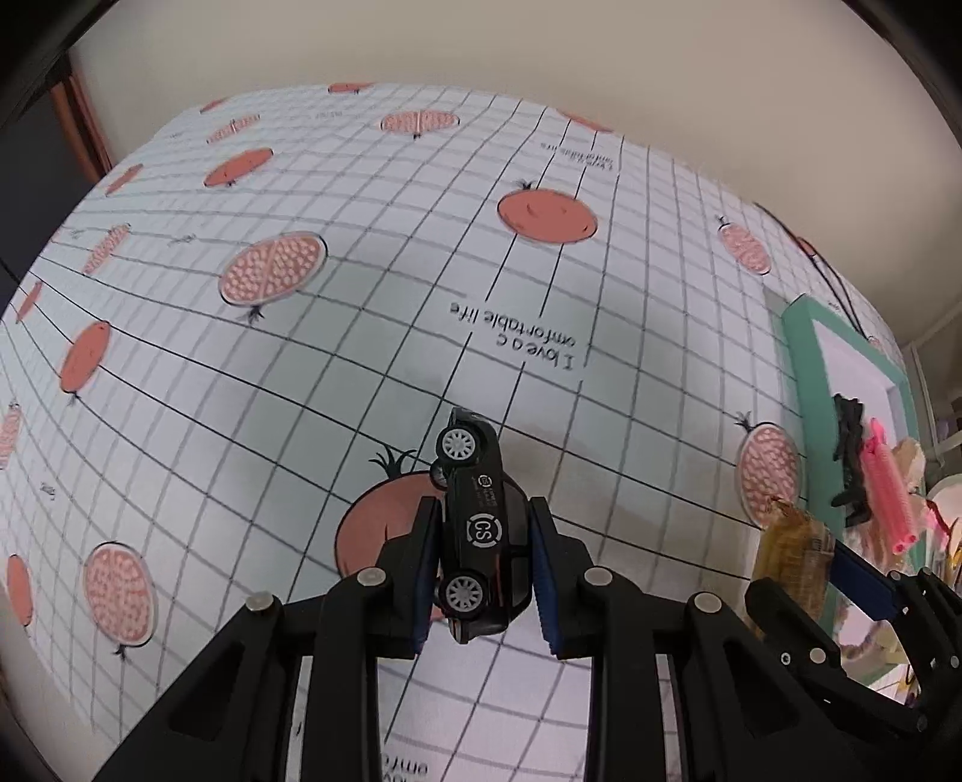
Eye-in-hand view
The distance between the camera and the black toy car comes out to 8.5cm.
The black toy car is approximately 2.4cm in width.
